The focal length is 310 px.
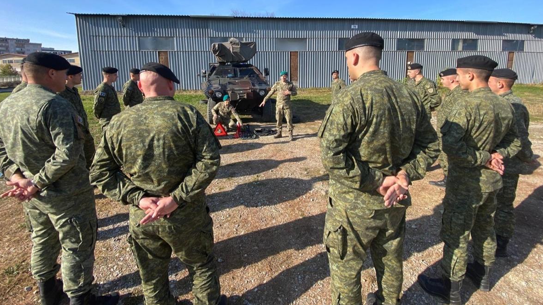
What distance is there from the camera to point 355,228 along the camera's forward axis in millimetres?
1843

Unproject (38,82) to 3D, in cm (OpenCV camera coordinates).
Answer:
(-167, -50, 217)

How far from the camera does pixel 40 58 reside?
217cm

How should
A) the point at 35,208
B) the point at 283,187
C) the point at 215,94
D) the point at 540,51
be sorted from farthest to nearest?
the point at 540,51
the point at 215,94
the point at 283,187
the point at 35,208

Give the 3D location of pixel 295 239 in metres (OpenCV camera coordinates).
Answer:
(0.25, 0.92, 3.24)

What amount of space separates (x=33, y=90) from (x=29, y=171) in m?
0.56

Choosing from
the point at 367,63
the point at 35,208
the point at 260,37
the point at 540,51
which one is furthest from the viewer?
the point at 540,51

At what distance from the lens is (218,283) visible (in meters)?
2.15

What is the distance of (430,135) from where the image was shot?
6.28ft

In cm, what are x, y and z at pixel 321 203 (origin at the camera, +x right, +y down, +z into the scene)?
(66, 67, 405)

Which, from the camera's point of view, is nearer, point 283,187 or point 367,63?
point 367,63

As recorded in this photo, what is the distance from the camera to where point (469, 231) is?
227 cm

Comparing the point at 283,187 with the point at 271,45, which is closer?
the point at 283,187

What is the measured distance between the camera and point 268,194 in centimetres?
433

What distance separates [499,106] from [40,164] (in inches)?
130

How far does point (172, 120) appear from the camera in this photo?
1.74 metres

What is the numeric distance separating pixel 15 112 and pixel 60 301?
4.87ft

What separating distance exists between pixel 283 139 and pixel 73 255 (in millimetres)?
5623

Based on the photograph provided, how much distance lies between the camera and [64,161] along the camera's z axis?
77.5 inches

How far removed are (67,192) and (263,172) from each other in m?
3.34

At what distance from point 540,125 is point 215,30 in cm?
1475

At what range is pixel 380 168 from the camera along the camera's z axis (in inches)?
70.9

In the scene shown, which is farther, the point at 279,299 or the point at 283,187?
the point at 283,187
